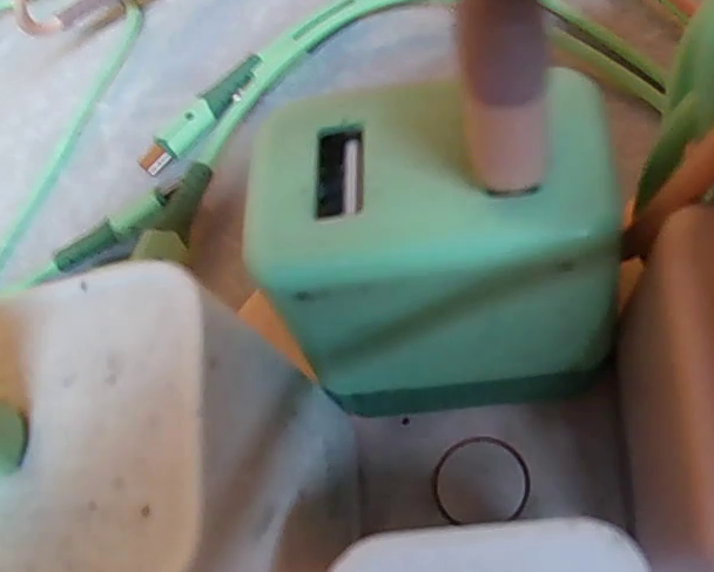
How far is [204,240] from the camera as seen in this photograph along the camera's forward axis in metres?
0.175

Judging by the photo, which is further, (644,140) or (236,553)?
(644,140)

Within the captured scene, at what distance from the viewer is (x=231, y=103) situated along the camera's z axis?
0.190 metres

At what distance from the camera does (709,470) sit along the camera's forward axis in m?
0.067

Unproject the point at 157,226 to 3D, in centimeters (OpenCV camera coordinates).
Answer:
(-4.4, -1.4, 17.1)

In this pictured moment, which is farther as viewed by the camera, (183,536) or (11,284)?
(11,284)

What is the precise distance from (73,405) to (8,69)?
19.2 centimetres

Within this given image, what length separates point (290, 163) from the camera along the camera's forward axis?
0.084 m

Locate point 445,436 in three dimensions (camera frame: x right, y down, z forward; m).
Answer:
(0.013, 0.022, 0.115)

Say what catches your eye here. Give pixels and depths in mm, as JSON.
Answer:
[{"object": "white plug", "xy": [113, 426], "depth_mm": 70}, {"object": "round beige socket", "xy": [480, 483], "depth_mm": 112}, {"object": "green plug", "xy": [436, 247], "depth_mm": 76}]

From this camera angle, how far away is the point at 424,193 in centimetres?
7.8

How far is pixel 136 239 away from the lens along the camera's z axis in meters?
0.179

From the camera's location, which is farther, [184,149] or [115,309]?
[184,149]

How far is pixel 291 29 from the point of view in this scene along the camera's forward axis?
19.5 cm

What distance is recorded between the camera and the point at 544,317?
87mm

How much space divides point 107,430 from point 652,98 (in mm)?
139

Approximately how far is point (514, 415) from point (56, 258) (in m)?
0.119

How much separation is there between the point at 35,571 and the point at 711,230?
76 millimetres
